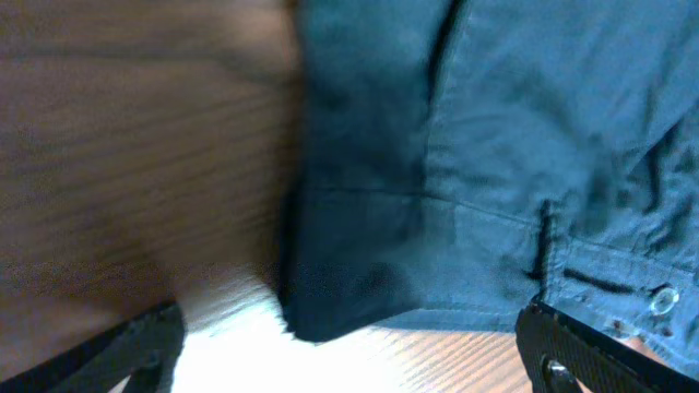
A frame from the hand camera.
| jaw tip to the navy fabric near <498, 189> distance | 86 mm |
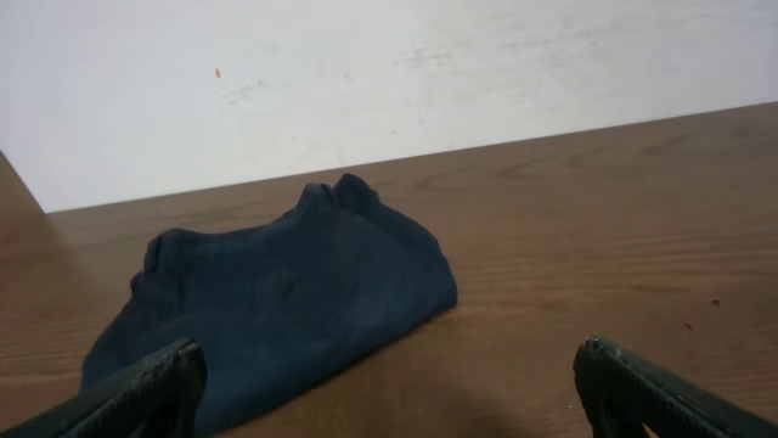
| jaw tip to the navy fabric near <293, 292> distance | 240 mm |
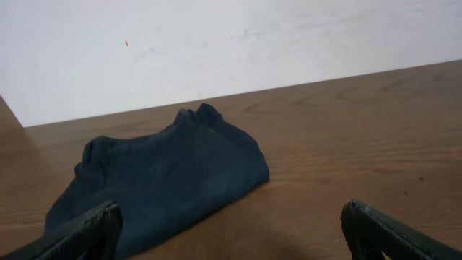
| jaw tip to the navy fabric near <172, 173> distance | 241 mm |
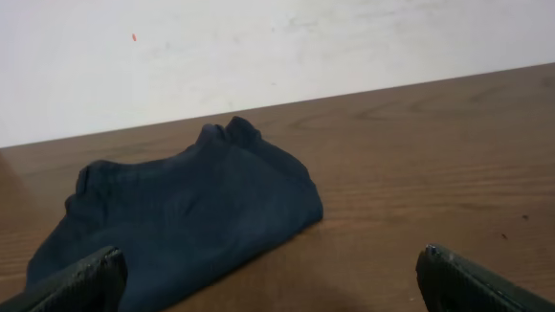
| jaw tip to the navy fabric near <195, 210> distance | 239 mm |
